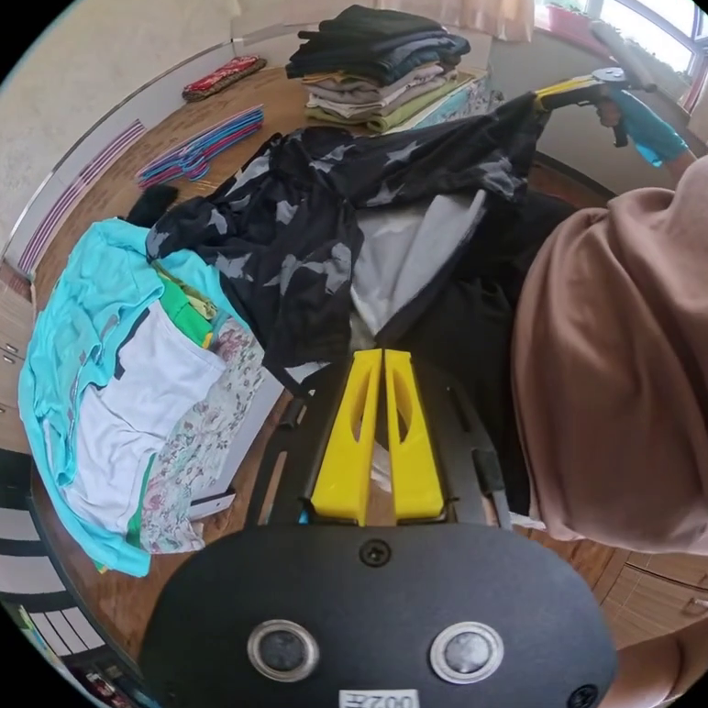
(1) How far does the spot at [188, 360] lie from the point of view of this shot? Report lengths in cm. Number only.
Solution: 38.4
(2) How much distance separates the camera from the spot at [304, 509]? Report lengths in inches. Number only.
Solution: 2.5
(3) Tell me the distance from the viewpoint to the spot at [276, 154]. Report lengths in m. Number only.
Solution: 0.521
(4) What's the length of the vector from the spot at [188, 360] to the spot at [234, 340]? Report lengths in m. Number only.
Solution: 0.142
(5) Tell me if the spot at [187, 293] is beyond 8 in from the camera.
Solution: Yes.
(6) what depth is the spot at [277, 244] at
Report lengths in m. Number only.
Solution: 0.415
